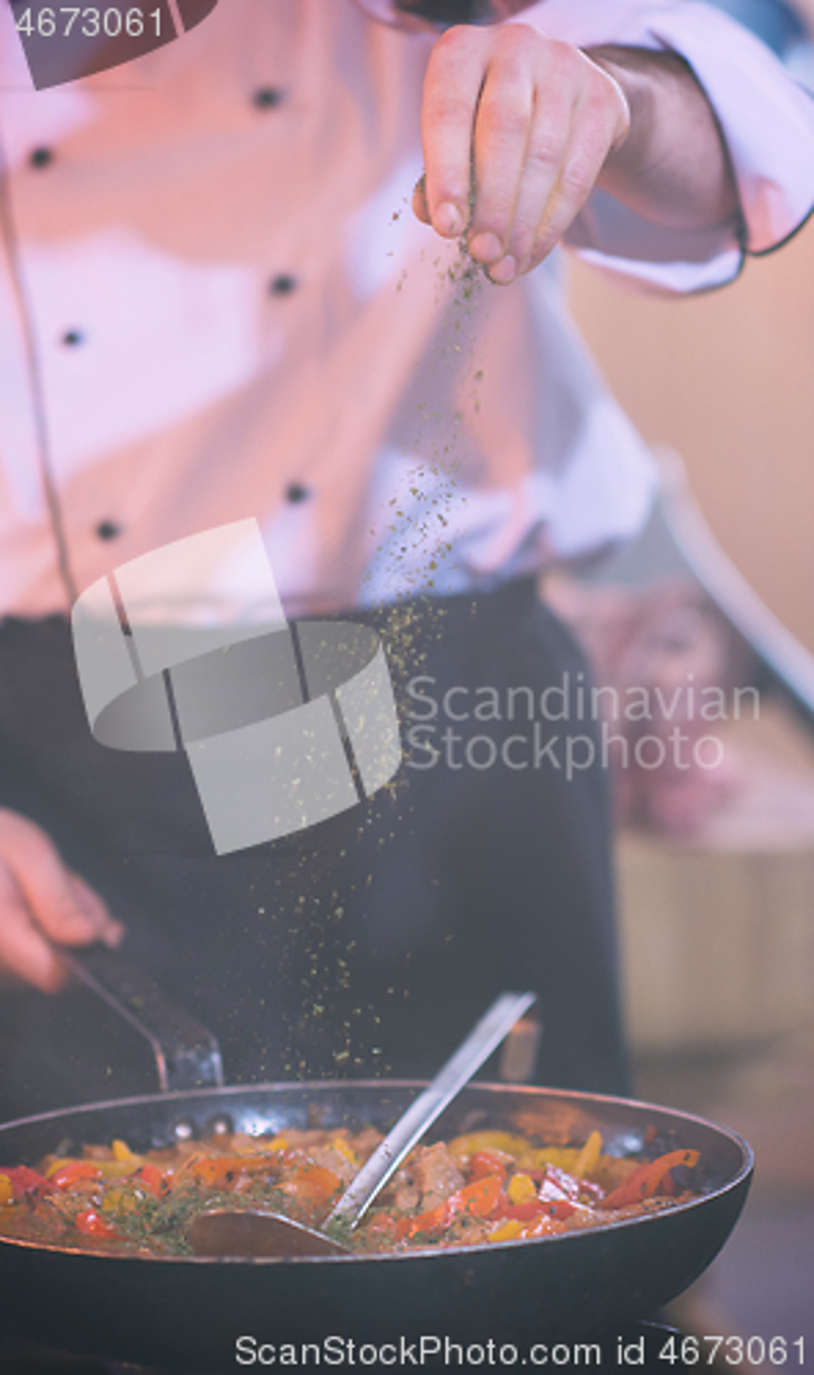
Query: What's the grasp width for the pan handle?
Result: 2.2cm.
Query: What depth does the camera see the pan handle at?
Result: 80.1cm.
